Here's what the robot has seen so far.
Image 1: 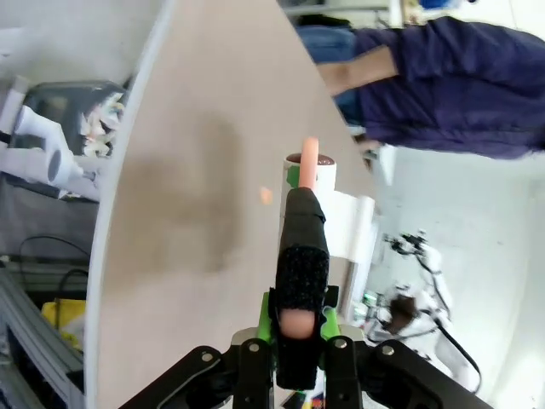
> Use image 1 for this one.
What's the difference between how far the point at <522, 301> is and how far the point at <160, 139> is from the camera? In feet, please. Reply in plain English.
Approximately 8 feet.
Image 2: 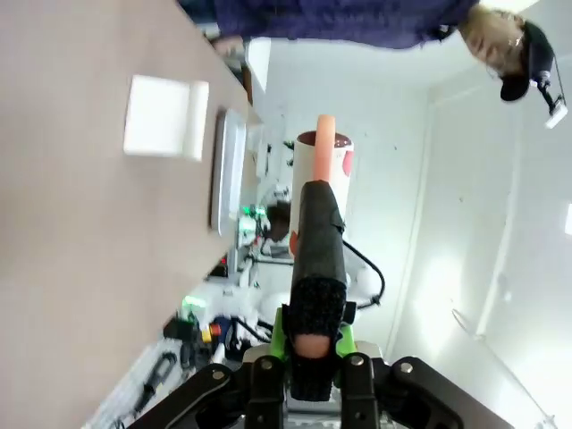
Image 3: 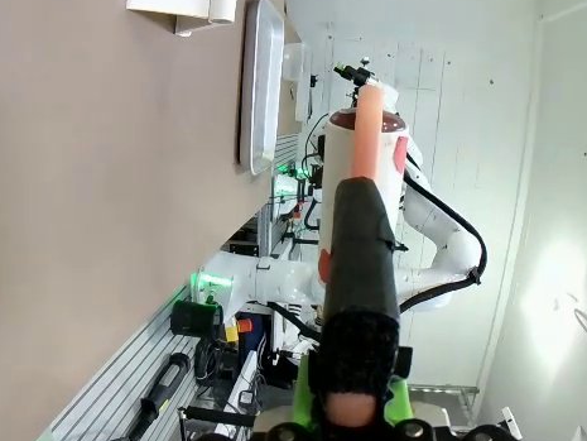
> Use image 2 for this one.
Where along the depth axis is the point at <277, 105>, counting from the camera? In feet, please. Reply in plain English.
Somewhere near 12 feet.
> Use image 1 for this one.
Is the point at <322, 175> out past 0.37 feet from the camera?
Yes
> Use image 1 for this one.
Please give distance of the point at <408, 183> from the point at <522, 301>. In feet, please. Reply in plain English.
Straight line: 7 feet.
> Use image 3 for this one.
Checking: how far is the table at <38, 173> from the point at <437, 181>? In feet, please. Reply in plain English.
Best guess: 12 feet.
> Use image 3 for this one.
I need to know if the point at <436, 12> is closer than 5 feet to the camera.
No
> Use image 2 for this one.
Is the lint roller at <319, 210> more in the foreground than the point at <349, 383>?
No
